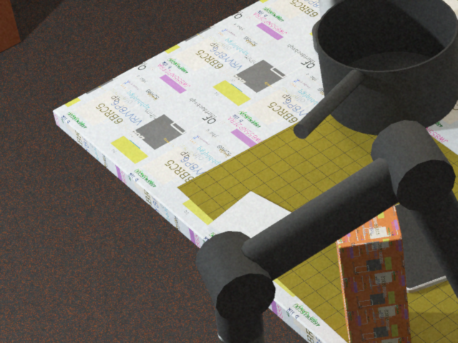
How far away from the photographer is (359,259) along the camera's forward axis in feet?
6.177

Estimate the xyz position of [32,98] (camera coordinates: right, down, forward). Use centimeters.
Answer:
(-44.1, -16.3, 369.3)

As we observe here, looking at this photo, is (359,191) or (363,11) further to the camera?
(363,11)

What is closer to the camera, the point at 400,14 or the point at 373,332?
the point at 373,332

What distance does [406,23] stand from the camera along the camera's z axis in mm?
2403

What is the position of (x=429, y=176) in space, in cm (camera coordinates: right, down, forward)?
(18.6, 0.5, 152.6)

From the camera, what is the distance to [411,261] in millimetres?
2094

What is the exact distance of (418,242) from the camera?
211.8 centimetres

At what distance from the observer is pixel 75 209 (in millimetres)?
3385

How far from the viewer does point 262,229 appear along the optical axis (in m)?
2.180

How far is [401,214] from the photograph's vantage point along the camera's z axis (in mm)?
2163

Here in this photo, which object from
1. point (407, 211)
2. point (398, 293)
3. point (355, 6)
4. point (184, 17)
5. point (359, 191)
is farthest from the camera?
point (184, 17)

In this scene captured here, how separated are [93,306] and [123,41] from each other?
864 millimetres

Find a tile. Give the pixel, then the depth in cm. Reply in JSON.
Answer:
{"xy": [249, 216], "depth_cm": 220.3}

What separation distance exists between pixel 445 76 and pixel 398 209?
0.722 feet

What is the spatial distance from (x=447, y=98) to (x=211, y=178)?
1.145 feet

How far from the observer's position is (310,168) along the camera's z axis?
226.9 centimetres

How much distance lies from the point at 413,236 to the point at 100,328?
3.663 ft
